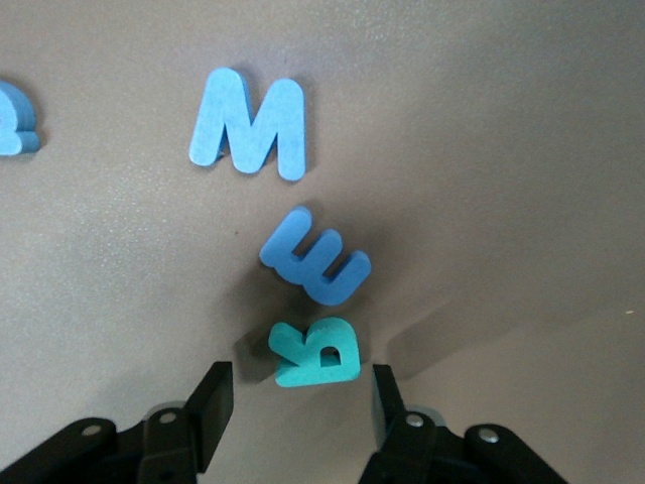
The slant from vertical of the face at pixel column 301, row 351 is 87°.
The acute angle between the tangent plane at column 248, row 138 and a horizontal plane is 1°.
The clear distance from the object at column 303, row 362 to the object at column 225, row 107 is 55 millimeters.
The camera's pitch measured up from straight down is 17°.
